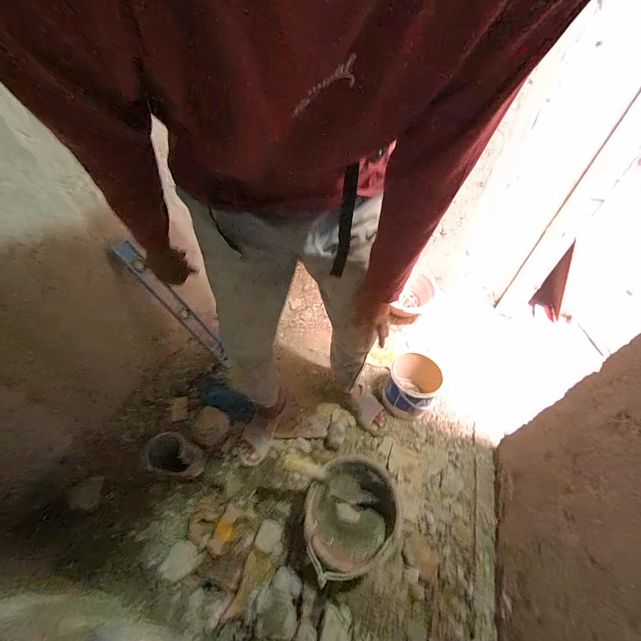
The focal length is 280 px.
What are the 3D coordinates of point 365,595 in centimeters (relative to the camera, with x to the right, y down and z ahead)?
(12.0, 72.9, 73.9)

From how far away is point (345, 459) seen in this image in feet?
2.826

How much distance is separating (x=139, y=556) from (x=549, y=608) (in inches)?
41.03

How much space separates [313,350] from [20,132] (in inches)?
42.15

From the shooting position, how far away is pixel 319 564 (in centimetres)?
66.8

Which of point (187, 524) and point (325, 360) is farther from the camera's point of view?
point (325, 360)

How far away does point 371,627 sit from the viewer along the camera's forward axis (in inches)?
27.73

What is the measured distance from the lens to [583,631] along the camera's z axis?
470 millimetres

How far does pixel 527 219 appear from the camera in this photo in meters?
1.102

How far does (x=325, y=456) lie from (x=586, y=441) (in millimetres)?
708

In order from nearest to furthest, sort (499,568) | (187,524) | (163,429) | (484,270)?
1. (499,568)
2. (187,524)
3. (163,429)
4. (484,270)

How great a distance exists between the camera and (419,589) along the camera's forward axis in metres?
0.751

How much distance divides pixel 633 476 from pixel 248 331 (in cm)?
78.8

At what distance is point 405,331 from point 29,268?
131.9 cm

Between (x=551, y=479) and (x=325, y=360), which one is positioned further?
(x=325, y=360)

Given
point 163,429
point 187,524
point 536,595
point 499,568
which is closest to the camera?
point 536,595

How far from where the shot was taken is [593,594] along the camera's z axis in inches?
18.48

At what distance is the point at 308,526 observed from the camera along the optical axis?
0.721 meters

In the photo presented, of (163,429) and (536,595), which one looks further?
(163,429)

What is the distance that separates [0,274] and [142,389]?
60.0cm

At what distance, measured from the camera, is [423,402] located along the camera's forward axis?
0.993 metres

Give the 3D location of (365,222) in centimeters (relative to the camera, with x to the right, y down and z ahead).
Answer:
(8.7, -19.2, 54.3)

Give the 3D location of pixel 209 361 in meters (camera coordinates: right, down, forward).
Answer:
(-0.520, 0.194, 1.302)
